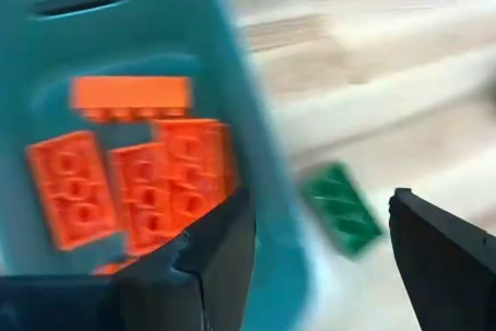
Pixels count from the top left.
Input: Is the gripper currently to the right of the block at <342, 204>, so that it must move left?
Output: nope
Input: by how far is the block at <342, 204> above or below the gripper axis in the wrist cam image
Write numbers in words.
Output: down seven centimetres
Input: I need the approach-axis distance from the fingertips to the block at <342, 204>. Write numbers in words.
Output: twelve centimetres
